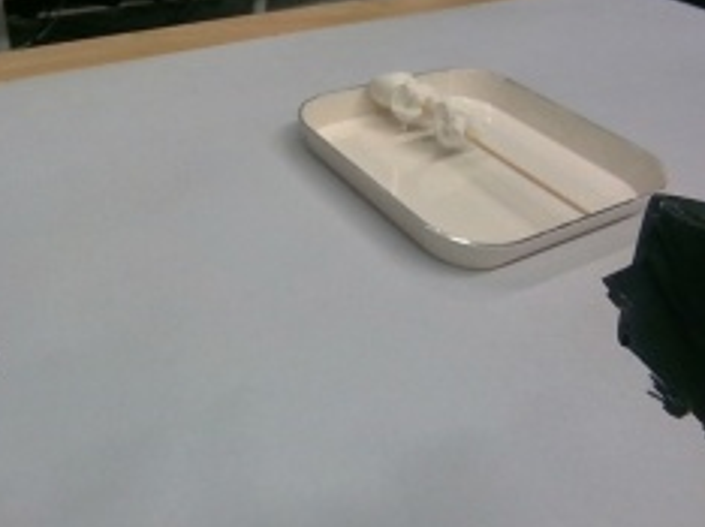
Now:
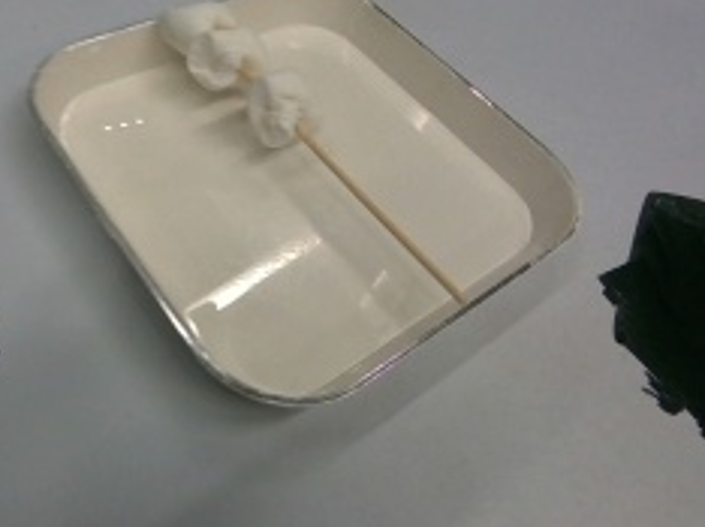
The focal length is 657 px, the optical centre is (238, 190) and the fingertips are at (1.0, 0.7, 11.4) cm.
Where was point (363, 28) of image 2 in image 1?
[502, 95]
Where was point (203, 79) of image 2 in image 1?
[400, 114]
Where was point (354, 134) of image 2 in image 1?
[504, 149]
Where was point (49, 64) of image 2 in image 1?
[310, 102]
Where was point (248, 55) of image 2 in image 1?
[430, 96]
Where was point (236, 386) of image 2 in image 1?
[441, 240]
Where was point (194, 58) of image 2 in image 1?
[394, 101]
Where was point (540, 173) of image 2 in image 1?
[637, 163]
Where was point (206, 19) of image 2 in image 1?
[400, 79]
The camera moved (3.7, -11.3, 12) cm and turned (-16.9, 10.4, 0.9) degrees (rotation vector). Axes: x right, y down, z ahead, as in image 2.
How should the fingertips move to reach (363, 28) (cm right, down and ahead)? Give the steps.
Same point in image 1: (502, 95)
Lens distortion: small
Without the rotation = (502, 95) rotated by (16.9, -10.4, -0.9) degrees = (385, -110)
Parallax in y = -110 - 28 = -138 px
Pixels from centre = -110 - 190 = -300 px
Depth = (focal length * move down - pixels from centre * move ahead) / parallax = (657 * (-11.3) - (-300) * 12) / (-138) = (-7424.1 - (-3600)) / (-138) = -3824.1 / (-138) = 27.7 cm
Right of the camera = (x - centre x) * depth / focal length = (363 - 238) * 27.7 / 657 = 5.3 cm
Down from the camera = (y - centre y) * depth / focal length = (28 - 190) * 27.7 / 657 = -6.8 cm
Offset = (right, down, depth) - fingertips = (5.3, -6.8, 27.7) - (1.0, 0.7, 11.4) = (4.3, -7.5, 16.3) cm
Between the fingers? no
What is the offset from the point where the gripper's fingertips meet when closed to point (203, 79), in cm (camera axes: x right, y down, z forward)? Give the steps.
Same point in image 1: (400, 114)
Lens distortion: small
Without the rotation = (400, 114) rotated by (16.9, -10.4, -0.9) degrees = (282, -93)
Parallax in y = -93 - 79 = -172 px
Pixels from centre = -93 - 190 = -283 px
Depth = (focal length * move down - pixels from centre * move ahead) / parallax = (657 * (-11.3) - (-283) * 12) / (-172) = (-7424.1 - (-3396)) / (-172) = -4028.1 / (-172) = 23.4 cm
Right of the camera = (x - centre x) * depth / focal length = (203 - 238) * 23.4 / 657 = -1.2 cm
Down from the camera = (y - centre y) * depth / focal length = (79 - 190) * 23.4 / 657 = -4.0 cm
Offset = (right, down, depth) - fingertips = (-1.2, -4.0, 23.4) - (1.0, 0.7, 11.4) = (-2.2, -4.7, 12.0) cm
Between the fingers? no
